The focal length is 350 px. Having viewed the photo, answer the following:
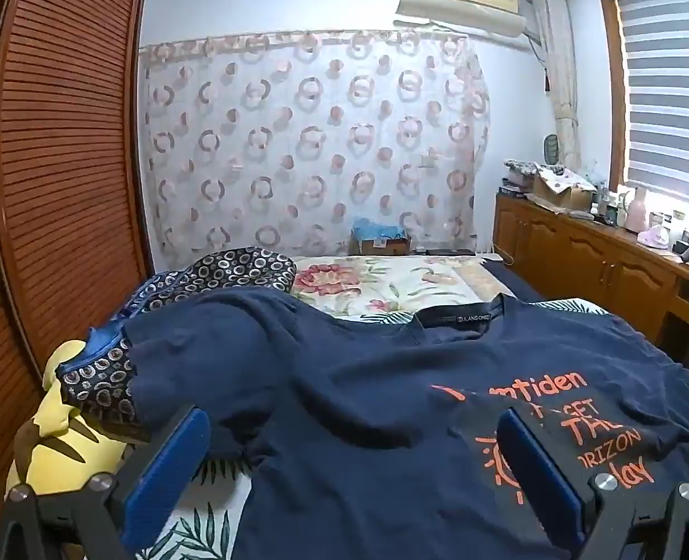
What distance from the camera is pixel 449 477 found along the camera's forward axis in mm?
218

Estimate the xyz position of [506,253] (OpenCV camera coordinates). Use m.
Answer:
(1.128, -0.198, 2.220)

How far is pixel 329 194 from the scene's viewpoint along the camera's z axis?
84.39 inches

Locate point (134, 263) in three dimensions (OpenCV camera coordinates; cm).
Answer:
(-79.7, -7.7, 113.7)

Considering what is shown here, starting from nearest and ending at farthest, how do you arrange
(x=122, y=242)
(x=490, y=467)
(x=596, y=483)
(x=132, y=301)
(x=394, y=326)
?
(x=596, y=483) < (x=490, y=467) < (x=132, y=301) < (x=394, y=326) < (x=122, y=242)

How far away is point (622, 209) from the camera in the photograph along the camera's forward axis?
138.6cm

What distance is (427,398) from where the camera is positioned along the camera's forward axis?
0.949ft

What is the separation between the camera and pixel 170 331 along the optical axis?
11.25 inches

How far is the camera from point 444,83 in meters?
1.936

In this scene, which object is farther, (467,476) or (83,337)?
(83,337)

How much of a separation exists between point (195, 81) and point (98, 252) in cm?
146.7

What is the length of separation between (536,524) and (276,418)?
21.9 cm

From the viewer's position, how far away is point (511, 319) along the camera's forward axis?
17.91 inches

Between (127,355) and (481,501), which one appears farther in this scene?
(127,355)

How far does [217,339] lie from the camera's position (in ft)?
0.926

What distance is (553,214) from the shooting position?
1.657 m

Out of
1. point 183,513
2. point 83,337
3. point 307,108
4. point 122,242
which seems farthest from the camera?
point 307,108

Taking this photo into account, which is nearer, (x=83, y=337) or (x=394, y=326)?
(x=394, y=326)

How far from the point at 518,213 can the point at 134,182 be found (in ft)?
7.016

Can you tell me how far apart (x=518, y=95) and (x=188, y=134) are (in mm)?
2253

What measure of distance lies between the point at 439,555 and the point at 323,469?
0.107 meters

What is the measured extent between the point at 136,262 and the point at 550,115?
277.8cm

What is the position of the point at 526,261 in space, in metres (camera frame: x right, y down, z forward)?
(1.157, -0.134, 1.980)
